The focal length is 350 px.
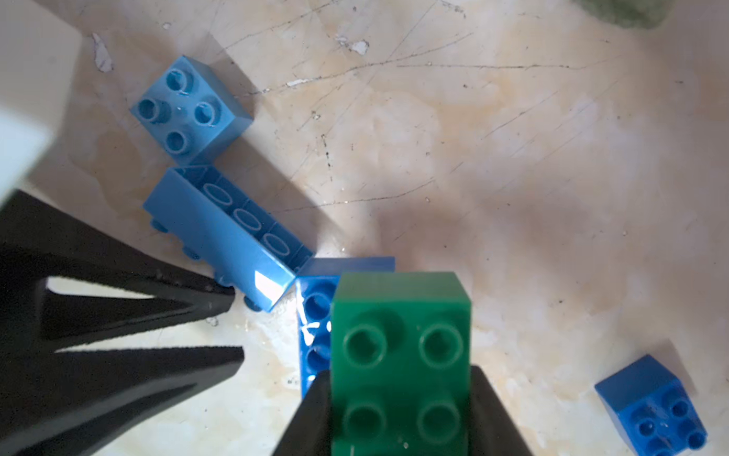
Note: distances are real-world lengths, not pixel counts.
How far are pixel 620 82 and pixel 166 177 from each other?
0.202 meters

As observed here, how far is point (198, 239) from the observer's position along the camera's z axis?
0.150 metres

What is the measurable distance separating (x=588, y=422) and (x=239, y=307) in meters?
0.187

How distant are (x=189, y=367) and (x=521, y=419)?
158 millimetres

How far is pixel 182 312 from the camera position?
159 mm

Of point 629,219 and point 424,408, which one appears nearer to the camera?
point 424,408

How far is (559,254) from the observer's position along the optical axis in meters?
0.167

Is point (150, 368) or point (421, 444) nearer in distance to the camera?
point (421, 444)

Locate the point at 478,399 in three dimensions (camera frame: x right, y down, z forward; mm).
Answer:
(27, 36, 82)

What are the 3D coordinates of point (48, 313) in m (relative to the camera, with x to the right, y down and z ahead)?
(-0.117, 0.029, 0.146)

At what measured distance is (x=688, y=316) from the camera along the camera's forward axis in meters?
0.166

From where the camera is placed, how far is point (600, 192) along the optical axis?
0.159 meters

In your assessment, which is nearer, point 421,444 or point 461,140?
point 421,444

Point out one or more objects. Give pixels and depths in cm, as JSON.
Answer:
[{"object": "green brick", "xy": [400, 322], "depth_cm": 8.4}, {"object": "dark blue square brick", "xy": [650, 409], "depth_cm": 15.6}, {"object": "light blue square brick", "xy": [188, 110], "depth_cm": 15.2}]

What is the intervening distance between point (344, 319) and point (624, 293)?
158mm

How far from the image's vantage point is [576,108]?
0.153m

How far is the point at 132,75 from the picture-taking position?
17.1 centimetres

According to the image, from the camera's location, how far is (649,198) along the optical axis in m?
0.158
